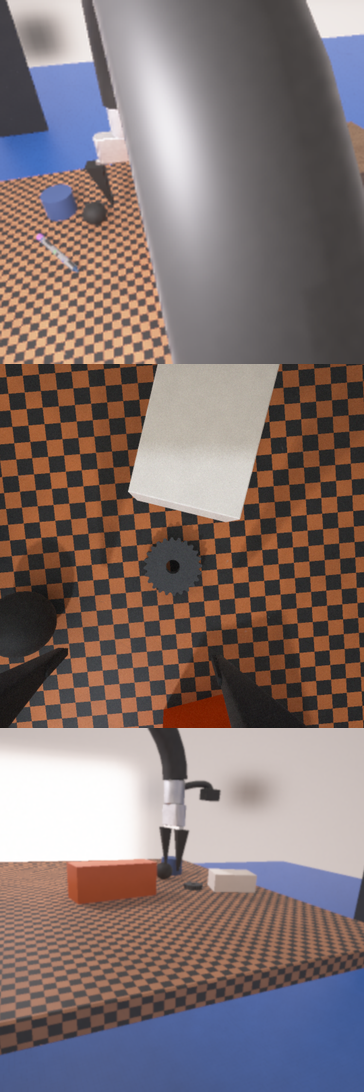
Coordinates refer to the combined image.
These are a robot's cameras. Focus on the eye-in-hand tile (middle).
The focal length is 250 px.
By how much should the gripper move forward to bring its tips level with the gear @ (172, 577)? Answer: I'd say 0.034 meters.
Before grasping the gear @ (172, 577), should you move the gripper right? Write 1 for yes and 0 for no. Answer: 1
